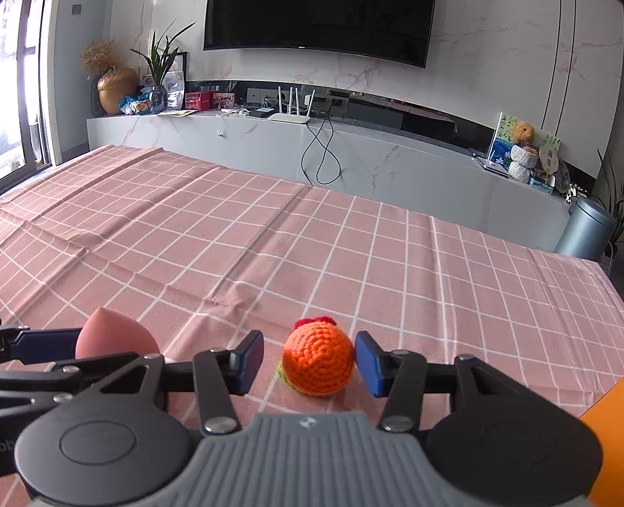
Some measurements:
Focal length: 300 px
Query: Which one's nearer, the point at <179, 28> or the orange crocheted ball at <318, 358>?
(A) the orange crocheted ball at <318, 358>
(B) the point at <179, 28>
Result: (A) the orange crocheted ball at <318, 358>
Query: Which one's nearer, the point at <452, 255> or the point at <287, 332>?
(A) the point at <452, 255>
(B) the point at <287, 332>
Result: (B) the point at <287, 332>
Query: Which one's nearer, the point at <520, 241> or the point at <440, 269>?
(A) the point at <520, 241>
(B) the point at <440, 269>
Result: (B) the point at <440, 269>
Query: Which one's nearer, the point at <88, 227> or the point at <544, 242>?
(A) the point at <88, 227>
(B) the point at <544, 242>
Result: (A) the point at <88, 227>
